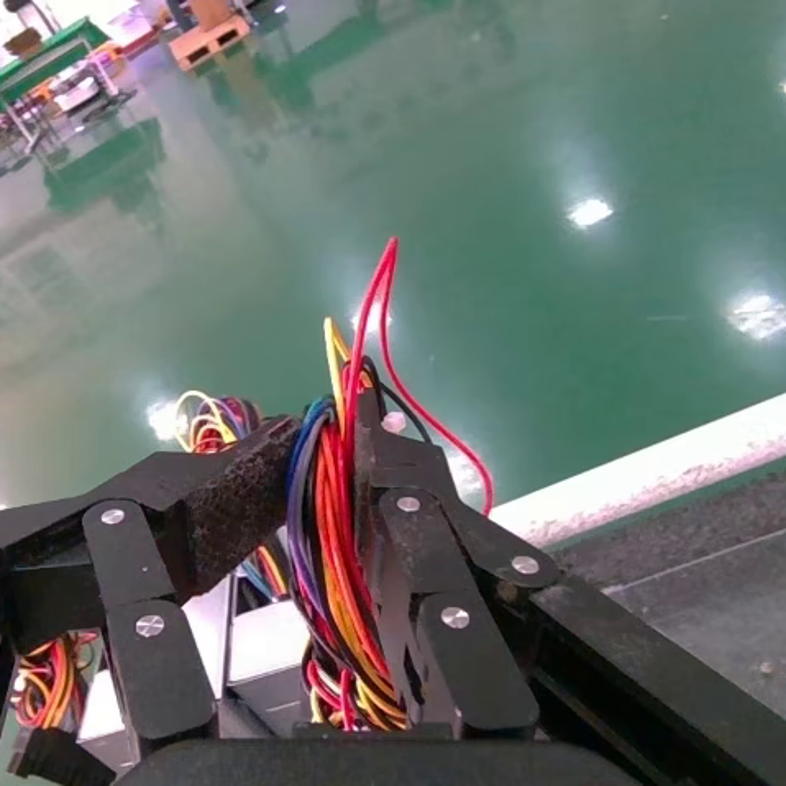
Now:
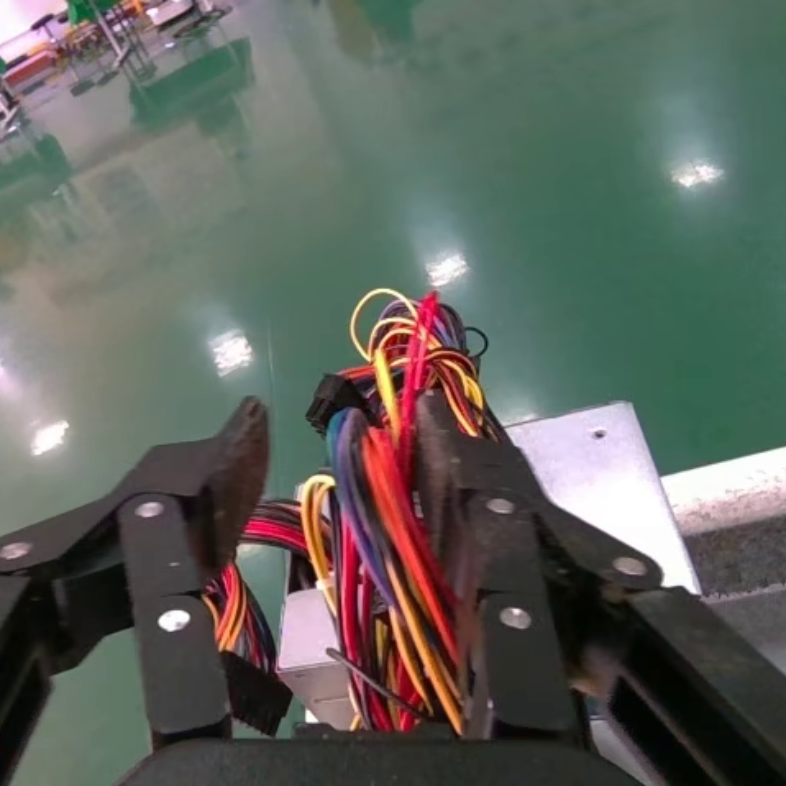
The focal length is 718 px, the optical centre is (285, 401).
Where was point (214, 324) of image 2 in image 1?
[146, 392]
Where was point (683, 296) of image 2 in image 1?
[579, 329]
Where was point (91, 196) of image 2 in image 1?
[13, 279]
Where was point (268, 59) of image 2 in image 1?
[178, 136]
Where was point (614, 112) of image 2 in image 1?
[501, 164]
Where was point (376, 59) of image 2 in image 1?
[279, 130]
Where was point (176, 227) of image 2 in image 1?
[98, 304]
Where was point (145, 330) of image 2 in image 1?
[74, 409]
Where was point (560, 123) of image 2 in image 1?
[453, 178]
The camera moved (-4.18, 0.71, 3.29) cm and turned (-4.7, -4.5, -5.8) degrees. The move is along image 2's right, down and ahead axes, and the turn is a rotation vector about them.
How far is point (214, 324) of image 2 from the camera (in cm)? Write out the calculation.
Match in image 1: (146, 392)
Lens distortion: small
With the camera's turn undone = (146, 392) rotated by (4.7, 4.5, 5.8) degrees = (208, 322)
Shift in x = 208 − 214 = -6 px, too small to triangulate
Estimated depth ≈ 251.5 cm
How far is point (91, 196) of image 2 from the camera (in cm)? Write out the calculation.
Match in image 1: (13, 279)
Lens distortion: small
With the camera's turn undone = (13, 279) rotated by (4.7, 4.5, 5.8) degrees = (88, 197)
Shift in x = 88 − 91 = -3 px, too small to triangulate
Estimated depth ≈ 406.7 cm
